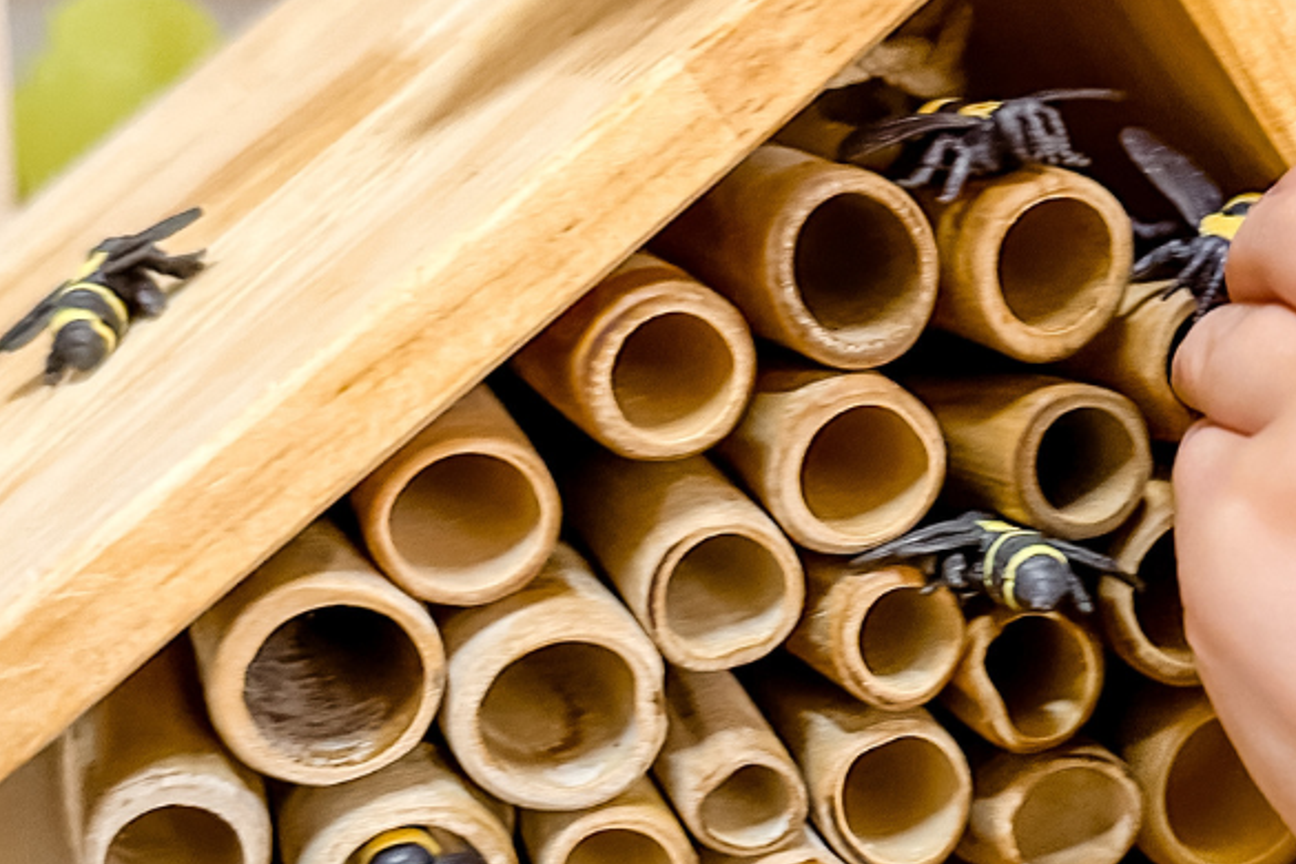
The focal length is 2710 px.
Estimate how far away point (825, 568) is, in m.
0.279
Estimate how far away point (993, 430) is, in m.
0.276
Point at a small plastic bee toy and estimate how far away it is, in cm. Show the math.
Pixel: (975, 138)
Edge pixels: (847, 160), (1119, 98)
Size in pixels = sqrt((1119 - 847)^2 + (160 - 98)^2) = 279 px
Real size ≈ 2.8 cm
Distance = focal length * real size / size in pixels = 2710 * 2.8 / 279 = 27.2 cm
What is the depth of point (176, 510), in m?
0.240
